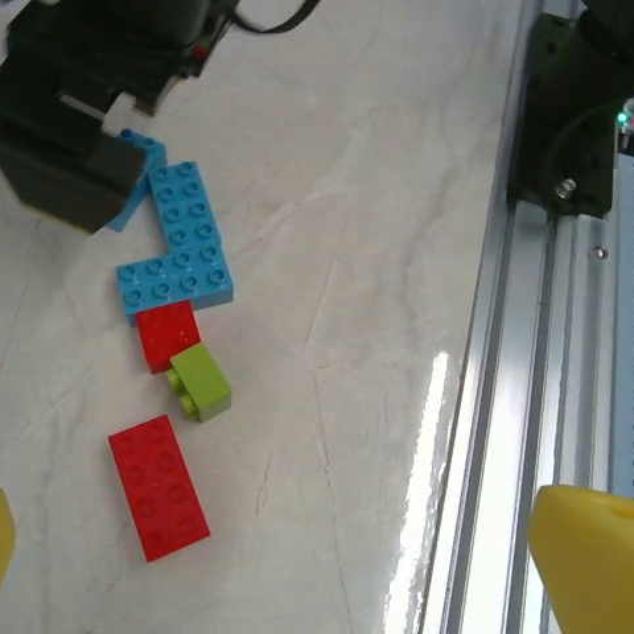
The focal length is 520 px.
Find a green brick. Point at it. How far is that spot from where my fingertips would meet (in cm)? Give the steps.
Where the fingertips would meet: at (270, 514), depth ≈ 9.3 cm
Green brick: at (196, 377), depth ≈ 26.4 cm
Forward = object depth − fingertip depth = 26.4 − 9.3 = 17.1 cm
Right of the fingertips ≈ -3.6 cm
Down from the fingertips ≈ -0.6 cm
Distance = √(forward² + right² + down²) = √(17.1² + (-3.6)² + (-0.6)²) = 17.5 cm
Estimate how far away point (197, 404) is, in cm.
25.8
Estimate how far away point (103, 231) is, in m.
0.331
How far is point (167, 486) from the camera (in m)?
0.253
